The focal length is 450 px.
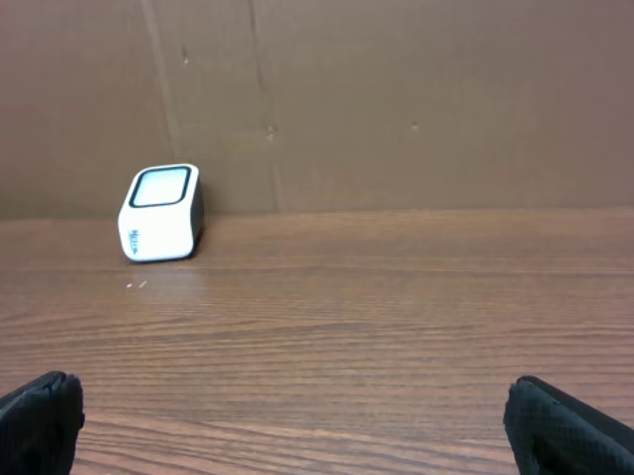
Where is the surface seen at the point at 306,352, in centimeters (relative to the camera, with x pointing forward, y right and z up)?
(37.7, -1.0, -9.7)

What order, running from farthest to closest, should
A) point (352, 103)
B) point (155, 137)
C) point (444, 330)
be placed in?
point (155, 137)
point (352, 103)
point (444, 330)

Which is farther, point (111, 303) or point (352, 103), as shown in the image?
point (352, 103)

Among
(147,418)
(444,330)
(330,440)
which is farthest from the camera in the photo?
(444,330)

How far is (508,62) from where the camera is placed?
20.48 inches

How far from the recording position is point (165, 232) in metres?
0.52

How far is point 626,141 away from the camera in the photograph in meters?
0.54

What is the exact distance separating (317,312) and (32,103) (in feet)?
1.82

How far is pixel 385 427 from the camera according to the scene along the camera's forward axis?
0.30m

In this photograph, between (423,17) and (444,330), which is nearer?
(444,330)

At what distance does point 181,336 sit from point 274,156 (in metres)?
0.30

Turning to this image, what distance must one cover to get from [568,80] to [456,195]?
0.18 meters

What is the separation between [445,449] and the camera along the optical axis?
28.6 cm

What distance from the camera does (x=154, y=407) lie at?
1.096 feet

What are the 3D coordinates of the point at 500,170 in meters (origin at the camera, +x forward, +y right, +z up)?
(0.577, 0.234, 0.086)

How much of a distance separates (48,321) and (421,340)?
37.3 cm

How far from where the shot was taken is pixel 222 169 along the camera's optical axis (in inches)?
25.20

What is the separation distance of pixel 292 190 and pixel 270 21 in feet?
0.73

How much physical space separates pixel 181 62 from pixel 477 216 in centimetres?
43.8

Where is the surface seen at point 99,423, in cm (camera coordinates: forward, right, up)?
(32.3, -16.3, -13.9)

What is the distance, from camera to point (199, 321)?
42.9 cm

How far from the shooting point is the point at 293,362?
14.49 inches

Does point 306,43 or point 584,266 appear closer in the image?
point 584,266
